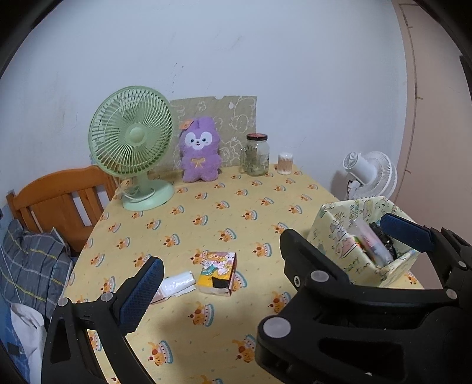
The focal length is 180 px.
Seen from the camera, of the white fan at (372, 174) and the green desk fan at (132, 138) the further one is the white fan.
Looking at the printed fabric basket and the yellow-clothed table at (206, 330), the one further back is the printed fabric basket.
